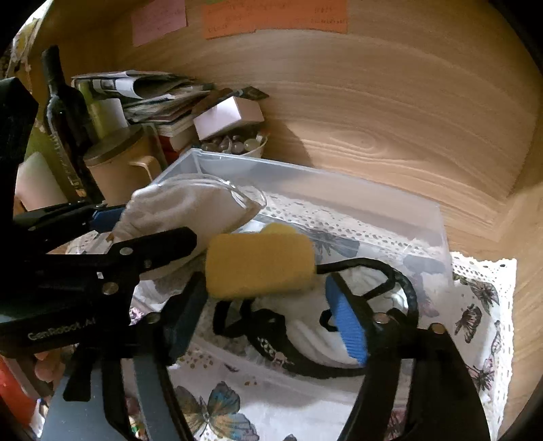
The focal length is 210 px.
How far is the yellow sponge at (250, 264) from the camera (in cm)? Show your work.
Real size ≈ 5.9 cm
Edges: (205, 268), (314, 260)
Size in pixels = √((314 − 205)² + (268 − 260)²) = 109 px
Depth = focal length × real size / size in pixels = 210 × 5.9 / 109 = 11.4 cm
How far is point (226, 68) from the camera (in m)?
0.24
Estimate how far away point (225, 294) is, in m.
0.10
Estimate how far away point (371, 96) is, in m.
0.20
